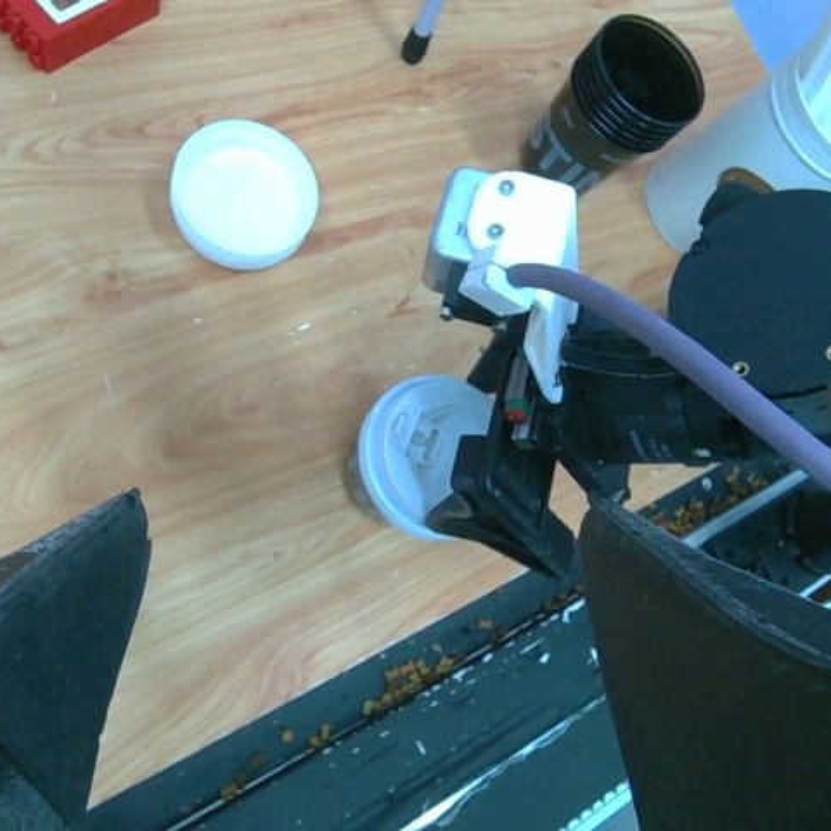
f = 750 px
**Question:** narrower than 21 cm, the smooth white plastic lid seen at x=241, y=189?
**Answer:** Yes

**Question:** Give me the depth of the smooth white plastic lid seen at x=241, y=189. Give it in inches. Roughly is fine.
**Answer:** 19

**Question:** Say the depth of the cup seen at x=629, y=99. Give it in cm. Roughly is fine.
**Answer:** 54

